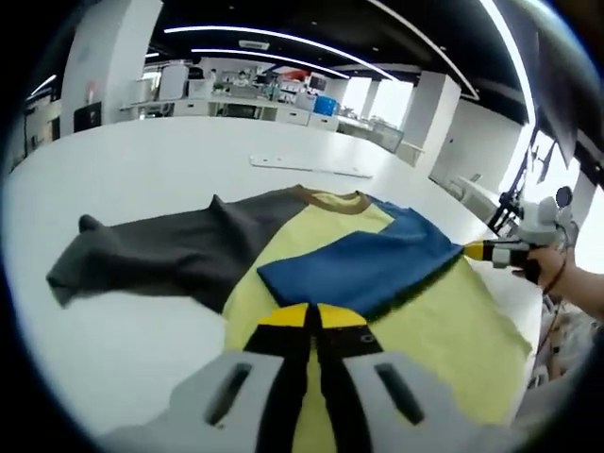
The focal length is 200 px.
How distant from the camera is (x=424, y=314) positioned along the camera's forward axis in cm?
16.7

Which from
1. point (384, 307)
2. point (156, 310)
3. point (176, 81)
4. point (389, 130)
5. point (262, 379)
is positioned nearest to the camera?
point (262, 379)

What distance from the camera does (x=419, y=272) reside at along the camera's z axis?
20.9cm

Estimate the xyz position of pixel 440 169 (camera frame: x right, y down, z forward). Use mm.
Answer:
(3370, -1363, 4242)

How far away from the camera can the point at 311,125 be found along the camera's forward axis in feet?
7.372

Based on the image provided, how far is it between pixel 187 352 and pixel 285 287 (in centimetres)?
9.5

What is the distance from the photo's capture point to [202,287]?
134mm

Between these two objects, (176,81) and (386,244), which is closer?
(386,244)

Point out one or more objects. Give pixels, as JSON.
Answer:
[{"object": "white bench", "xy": [142, 171]}]

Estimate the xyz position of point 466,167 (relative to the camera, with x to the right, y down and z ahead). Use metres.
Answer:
(3.763, -1.310, 3.564)

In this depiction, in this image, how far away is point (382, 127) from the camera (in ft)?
8.070

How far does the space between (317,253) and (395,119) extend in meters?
5.911

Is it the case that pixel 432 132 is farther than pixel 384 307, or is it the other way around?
pixel 432 132

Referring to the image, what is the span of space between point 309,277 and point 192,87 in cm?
239.1

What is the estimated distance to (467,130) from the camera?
3.362 meters

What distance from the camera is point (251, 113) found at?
2.726 meters

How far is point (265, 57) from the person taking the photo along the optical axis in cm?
470.2

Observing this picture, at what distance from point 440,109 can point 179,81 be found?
453.1cm
